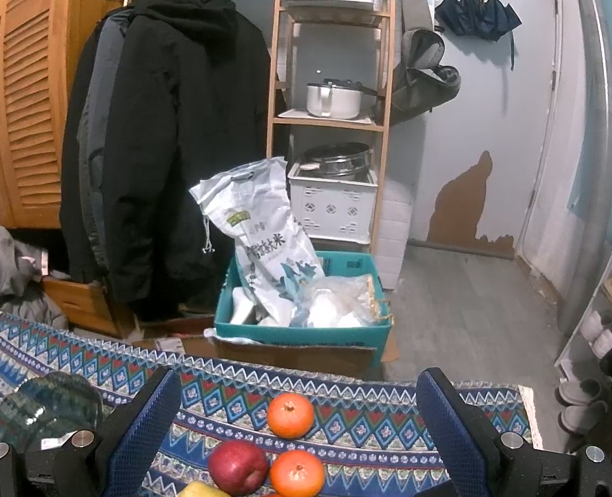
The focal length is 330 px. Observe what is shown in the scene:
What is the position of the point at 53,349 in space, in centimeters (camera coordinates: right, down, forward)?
(-48.7, 17.8, 47.3)

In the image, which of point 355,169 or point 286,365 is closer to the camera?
point 286,365

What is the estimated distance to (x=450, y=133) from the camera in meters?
1.438

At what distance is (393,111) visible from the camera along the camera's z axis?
0.830 m

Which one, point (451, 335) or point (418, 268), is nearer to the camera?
point (451, 335)

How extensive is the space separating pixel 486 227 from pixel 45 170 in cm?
197.8

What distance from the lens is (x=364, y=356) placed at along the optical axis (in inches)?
25.46

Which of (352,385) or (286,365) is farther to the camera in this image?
(286,365)

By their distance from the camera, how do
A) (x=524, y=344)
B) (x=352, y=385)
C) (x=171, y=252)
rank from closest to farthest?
(x=352, y=385)
(x=171, y=252)
(x=524, y=344)

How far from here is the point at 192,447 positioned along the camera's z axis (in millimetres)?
358

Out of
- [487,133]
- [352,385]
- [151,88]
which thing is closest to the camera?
[352,385]

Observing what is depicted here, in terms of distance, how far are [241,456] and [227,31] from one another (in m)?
0.901

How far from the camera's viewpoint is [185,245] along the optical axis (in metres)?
0.749

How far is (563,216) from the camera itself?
129.4 centimetres

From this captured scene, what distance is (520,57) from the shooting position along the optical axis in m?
1.174

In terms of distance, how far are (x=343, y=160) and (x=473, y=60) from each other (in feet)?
3.359

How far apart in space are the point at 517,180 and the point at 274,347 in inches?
62.21

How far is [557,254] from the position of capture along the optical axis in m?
1.346

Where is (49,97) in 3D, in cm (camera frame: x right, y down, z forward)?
(-66.8, -42.6, 60.4)

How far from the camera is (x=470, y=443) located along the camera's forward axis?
2.64 inches

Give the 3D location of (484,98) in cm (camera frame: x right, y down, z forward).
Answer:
(86.4, -75.6, 132.1)

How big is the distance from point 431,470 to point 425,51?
3.036 feet

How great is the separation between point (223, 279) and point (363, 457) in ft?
1.752
